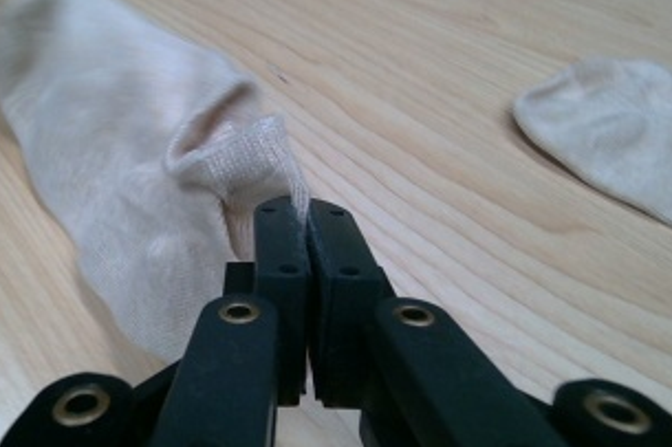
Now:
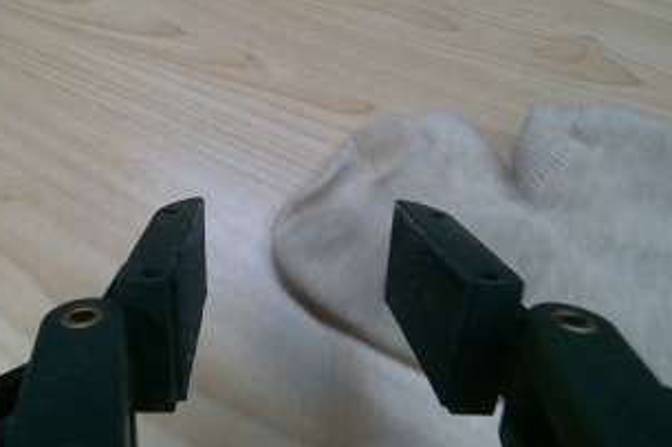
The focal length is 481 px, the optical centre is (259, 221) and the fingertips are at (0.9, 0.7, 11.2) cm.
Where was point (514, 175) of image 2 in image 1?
out of view
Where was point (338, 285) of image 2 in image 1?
[561, 138]
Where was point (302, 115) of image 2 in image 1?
[525, 55]
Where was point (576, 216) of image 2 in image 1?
out of view
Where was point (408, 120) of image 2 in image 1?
[617, 61]
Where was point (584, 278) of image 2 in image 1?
out of view
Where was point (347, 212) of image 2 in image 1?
[569, 101]
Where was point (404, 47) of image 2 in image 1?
[605, 30]
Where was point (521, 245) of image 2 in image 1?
out of view
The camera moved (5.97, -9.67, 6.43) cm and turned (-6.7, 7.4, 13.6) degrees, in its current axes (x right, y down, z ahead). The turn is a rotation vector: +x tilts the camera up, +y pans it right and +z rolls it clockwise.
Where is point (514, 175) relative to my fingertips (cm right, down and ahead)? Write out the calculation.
In image 1: out of view, so can't triangulate
Depth by eye ~ 14.2 cm
Right of the camera = (x - centre x) * depth / focal length = (514 - 259) * 14.2 / 481 = 7.5 cm
Down from the camera = (y - centre y) * depth / focal length = (175 - 221) * 14.2 / 481 = -1.4 cm
Offset = (right, down, depth) - fingertips = (7.5, -1.4, 14.2) - (0.9, 0.7, 11.2) = (6.6, -2.1, 3.0) cm
Would the fingertips close on that exact spot? no
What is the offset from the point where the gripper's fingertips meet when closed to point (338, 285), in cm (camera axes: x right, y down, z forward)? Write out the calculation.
In image 1: (561, 138)
Lens distortion: small
With the camera's turn undone = (561, 138) rotated by (6.7, -7.4, -13.6) degrees = (457, 26)
Shift in y = 26 - 285 = -259 px
Pixels from centre = 26 - 221 = -195 px
Depth = (focal length * move down - pixels from centre * move ahead) / shift = (481 * (-9.67) - (-195) * 6.43) / (-259) = (-4651.27 - (-1253.85)) / (-259) = -3397.42 / (-259) = 13.1 cm
Right of the camera = (x - centre x) * depth / focal length = (338 - 259) * 13.1 / 481 = 2.2 cm
Down from the camera = (y - centre y) * depth / focal length = (285 - 221) * 13.1 / 481 = 1.7 cm
Offset = (right, down, depth) - fingertips = (2.2, 1.7, 13.1) - (0.9, 0.7, 11.2) = (1.3, 1.0, 1.9) cm
Would the fingertips close on that exact spot? maybe
